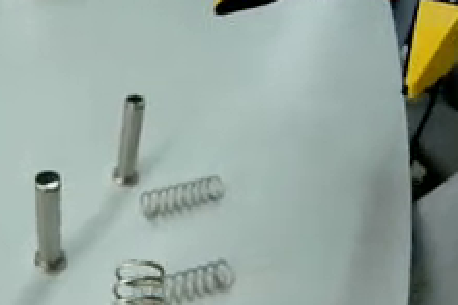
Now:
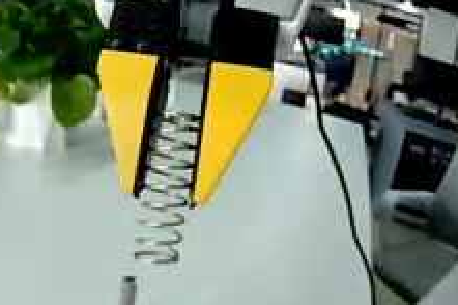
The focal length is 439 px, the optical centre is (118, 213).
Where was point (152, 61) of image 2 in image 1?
moved
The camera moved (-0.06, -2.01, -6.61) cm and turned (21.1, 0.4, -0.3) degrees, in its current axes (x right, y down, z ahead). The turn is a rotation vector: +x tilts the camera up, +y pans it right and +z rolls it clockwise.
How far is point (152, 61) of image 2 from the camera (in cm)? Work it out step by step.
Match in image 1: it moved, so can't triangulate
Estimated depth ~ 14.0 cm
